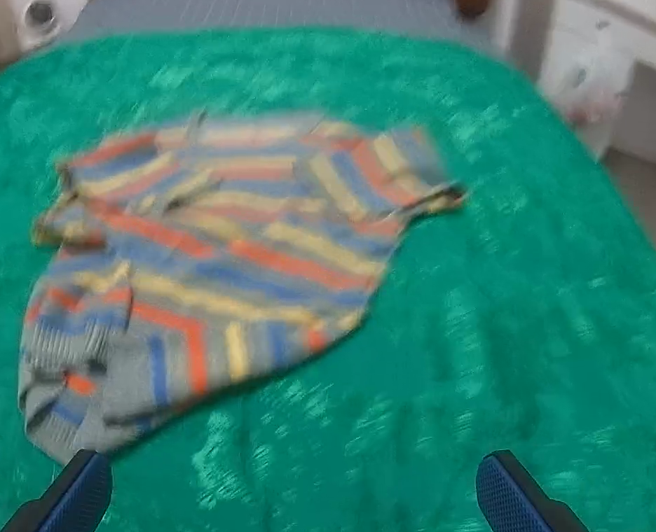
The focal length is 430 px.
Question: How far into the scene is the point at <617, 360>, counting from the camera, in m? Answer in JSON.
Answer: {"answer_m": 0.314}

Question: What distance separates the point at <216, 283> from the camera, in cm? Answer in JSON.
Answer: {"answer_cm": 34.6}

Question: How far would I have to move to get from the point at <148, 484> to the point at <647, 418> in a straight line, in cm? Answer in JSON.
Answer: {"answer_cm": 38.8}

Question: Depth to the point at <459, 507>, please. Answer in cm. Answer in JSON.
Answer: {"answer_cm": 23.3}

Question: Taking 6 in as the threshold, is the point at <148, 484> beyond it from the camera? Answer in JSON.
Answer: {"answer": true}

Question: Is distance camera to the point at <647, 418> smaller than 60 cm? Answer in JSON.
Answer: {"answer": true}

